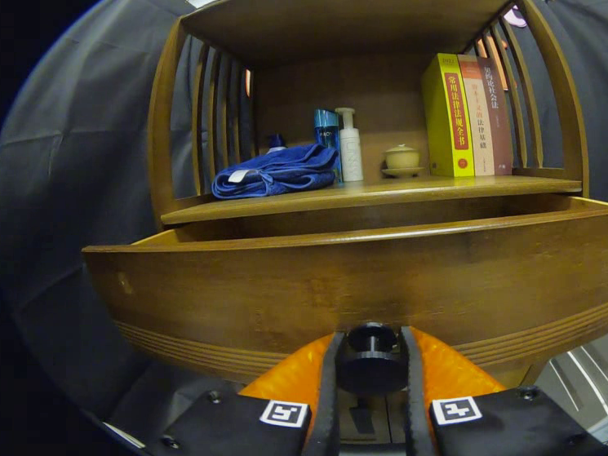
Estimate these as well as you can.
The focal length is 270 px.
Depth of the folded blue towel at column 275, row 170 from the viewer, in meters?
0.378 m

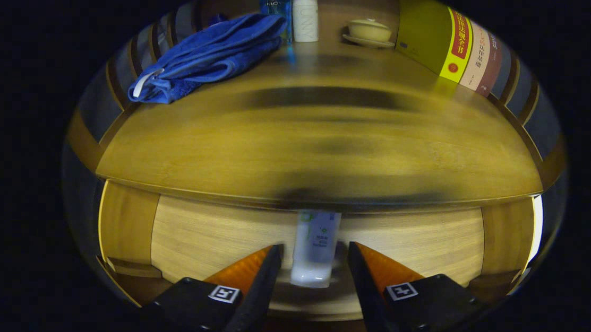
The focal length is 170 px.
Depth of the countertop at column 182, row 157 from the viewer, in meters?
0.082 m

